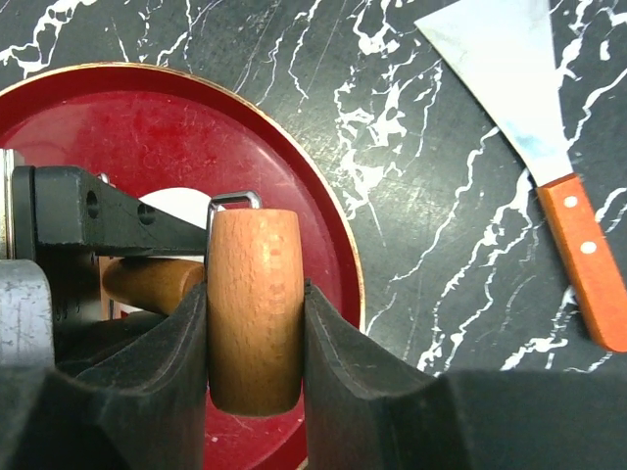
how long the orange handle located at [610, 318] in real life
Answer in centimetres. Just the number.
11.6
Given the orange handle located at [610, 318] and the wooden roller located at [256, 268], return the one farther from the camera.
orange handle
